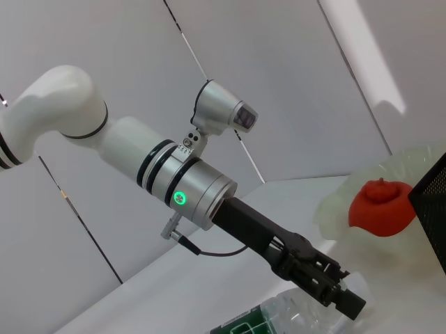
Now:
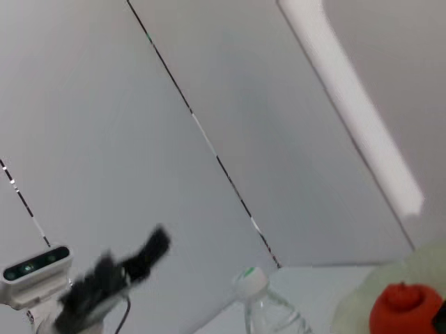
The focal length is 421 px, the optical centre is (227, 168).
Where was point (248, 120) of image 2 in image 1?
[236, 32]
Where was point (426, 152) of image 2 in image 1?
[412, 58]
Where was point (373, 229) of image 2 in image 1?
[355, 139]
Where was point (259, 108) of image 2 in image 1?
[247, 19]
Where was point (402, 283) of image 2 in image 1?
[381, 179]
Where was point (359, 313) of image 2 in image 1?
[339, 208]
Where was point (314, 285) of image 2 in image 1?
[296, 194]
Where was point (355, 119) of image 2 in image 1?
[345, 26]
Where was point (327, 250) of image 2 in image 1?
[310, 162]
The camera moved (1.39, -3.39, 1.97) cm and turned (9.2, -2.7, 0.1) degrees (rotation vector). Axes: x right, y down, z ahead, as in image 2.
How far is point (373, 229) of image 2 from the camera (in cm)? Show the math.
Match in image 1: (355, 139)
Lens distortion: small
Corrected for the turn = (355, 139) rotated by (-9.2, 2.7, -0.1) degrees = (377, 207)
Parallax in y = 207 - 229 = -22 px
Pixels from centre = 207 - 168 = 39 px
Depth = (focal length · move down - pixels from centre · move ahead) / parallax = (421 · (-3.39) - 39 · 1.97) / (-22) = (-1427.19 - 76.83) / (-22) = -1504.02 / (-22) = 68.4 cm
